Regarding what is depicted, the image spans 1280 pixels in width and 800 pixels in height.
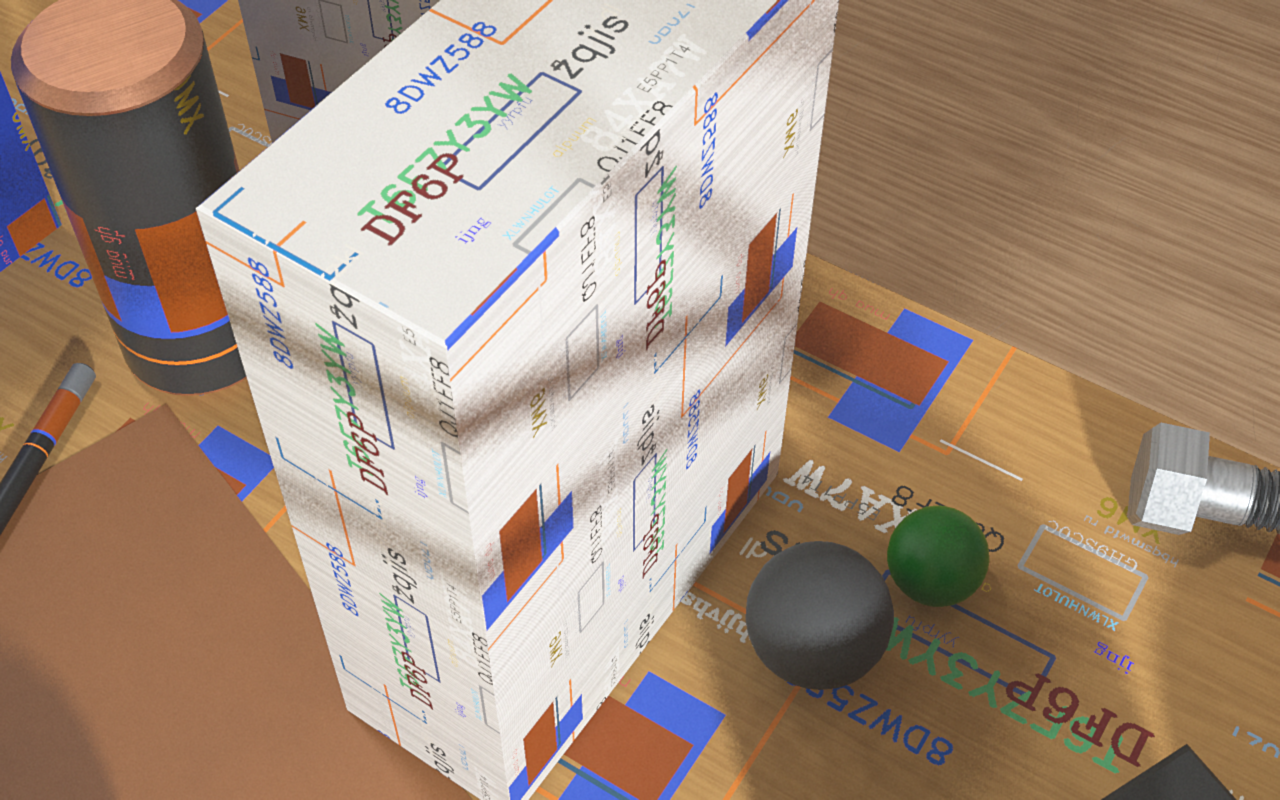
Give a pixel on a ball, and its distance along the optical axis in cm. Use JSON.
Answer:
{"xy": [819, 615], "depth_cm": 45.0}

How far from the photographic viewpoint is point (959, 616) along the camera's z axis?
0.496 meters

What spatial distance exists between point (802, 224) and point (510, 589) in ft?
0.422

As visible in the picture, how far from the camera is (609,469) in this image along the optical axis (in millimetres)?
389

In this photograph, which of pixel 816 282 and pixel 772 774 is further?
pixel 816 282

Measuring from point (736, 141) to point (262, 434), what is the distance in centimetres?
23.9

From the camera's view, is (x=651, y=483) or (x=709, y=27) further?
(x=651, y=483)

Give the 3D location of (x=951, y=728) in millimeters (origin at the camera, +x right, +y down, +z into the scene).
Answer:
(91, 96, 473)

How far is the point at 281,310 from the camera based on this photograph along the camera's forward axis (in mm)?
317

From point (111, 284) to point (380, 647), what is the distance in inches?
6.33

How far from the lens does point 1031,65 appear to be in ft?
5.674

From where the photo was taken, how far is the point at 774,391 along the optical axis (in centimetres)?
47.8

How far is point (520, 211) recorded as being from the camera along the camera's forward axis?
1.007 ft

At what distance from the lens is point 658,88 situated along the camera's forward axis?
1.076 feet

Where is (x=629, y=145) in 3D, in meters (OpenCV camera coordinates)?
(-0.002, -0.050, 0.318)

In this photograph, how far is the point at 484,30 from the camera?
338 mm

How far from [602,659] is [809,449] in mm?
117
